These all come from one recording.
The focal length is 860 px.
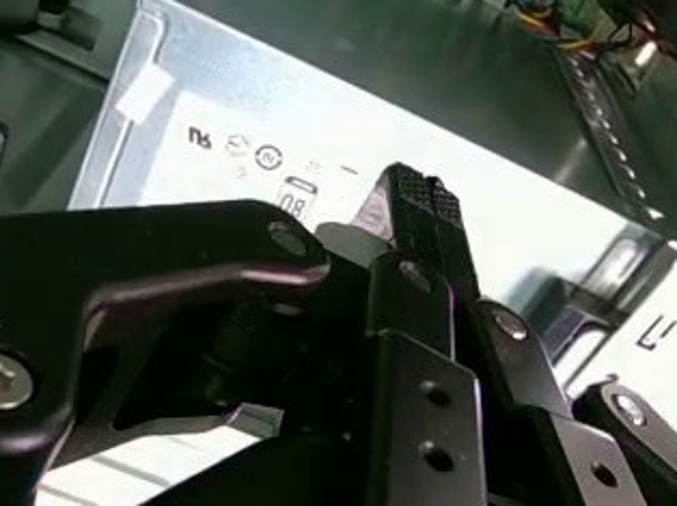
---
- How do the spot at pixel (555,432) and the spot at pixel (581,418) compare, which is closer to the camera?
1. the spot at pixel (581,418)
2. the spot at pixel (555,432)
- 2
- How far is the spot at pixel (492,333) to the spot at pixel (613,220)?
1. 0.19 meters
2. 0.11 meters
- 2
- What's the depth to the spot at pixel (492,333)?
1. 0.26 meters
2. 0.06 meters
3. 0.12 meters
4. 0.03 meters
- 3
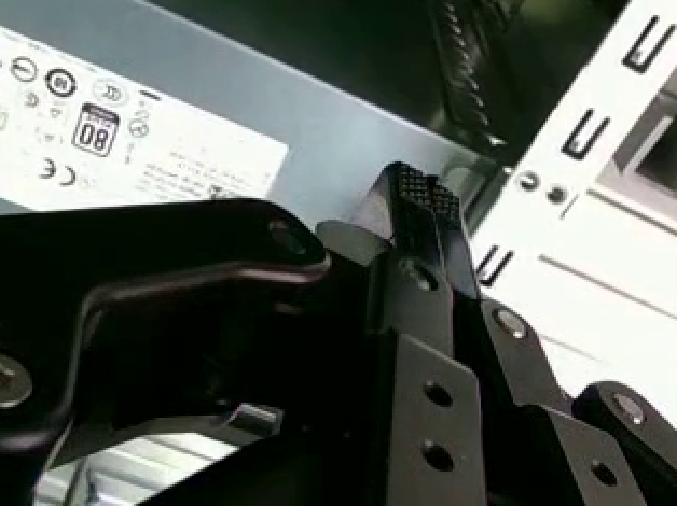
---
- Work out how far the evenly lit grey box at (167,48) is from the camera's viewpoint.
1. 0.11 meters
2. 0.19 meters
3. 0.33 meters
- 2
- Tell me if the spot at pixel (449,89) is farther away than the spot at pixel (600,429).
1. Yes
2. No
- 1
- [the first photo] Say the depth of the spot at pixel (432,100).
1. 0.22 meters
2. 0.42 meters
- 1
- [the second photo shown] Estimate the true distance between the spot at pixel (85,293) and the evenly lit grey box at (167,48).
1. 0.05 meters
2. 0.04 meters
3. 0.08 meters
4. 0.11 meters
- 4
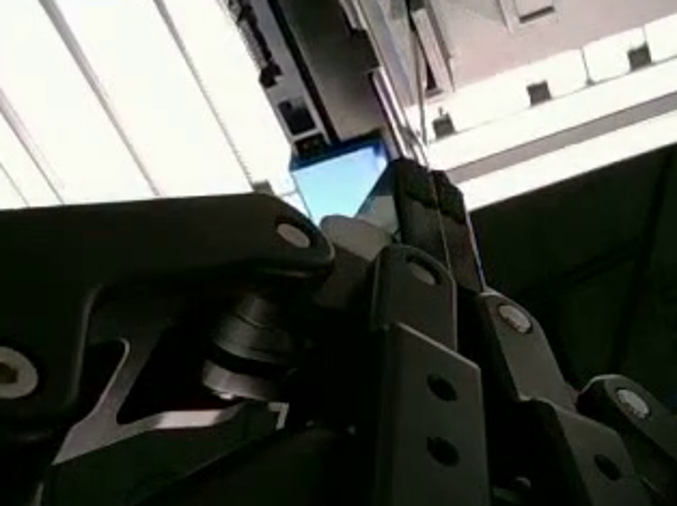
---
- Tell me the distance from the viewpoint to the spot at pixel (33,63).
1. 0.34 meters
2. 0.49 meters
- 1
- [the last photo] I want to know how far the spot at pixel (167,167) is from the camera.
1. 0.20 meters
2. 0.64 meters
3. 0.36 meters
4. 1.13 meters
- 3
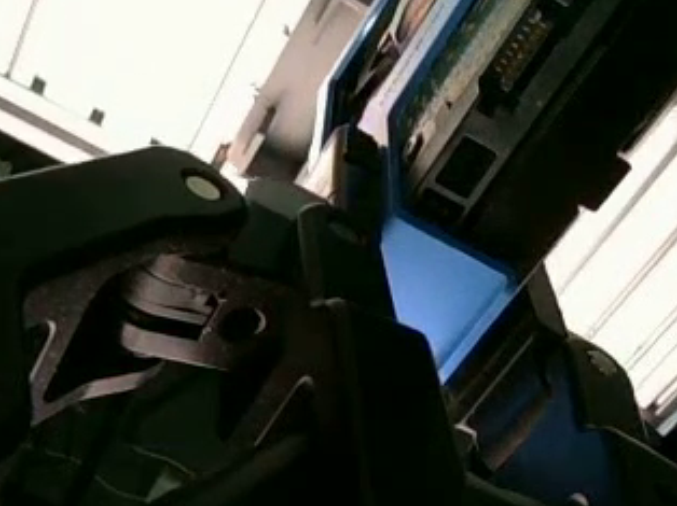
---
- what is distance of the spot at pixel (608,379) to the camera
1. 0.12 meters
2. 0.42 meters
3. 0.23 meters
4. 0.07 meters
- 1
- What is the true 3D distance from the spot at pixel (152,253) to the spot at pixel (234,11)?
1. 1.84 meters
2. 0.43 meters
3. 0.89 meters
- 2
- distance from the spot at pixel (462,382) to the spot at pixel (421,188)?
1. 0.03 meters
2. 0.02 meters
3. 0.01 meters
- 1
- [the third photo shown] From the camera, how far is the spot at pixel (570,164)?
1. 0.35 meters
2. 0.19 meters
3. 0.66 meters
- 1
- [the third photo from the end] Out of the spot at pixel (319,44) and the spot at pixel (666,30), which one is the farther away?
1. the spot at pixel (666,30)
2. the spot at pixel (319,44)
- 2
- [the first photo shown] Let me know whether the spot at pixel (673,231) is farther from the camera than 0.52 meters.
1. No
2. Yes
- 1
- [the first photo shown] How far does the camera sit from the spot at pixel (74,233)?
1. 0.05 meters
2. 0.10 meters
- 2
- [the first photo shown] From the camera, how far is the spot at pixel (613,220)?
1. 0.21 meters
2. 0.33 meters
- 1
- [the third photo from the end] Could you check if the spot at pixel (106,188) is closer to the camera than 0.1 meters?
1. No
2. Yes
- 1
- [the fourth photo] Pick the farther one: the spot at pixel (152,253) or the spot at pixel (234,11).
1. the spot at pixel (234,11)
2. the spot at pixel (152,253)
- 1
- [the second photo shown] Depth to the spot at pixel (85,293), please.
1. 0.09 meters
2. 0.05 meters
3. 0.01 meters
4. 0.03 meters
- 1
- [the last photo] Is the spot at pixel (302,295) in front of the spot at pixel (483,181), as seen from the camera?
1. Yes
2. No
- 1
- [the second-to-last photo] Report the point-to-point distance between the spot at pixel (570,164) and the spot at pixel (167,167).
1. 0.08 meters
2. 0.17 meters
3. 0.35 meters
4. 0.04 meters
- 2
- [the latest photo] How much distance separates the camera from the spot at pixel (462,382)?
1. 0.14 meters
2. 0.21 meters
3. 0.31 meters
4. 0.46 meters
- 1
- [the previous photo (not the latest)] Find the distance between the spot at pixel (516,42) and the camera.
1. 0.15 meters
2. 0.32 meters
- 2
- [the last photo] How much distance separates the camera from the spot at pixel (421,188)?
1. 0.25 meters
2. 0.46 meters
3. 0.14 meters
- 3
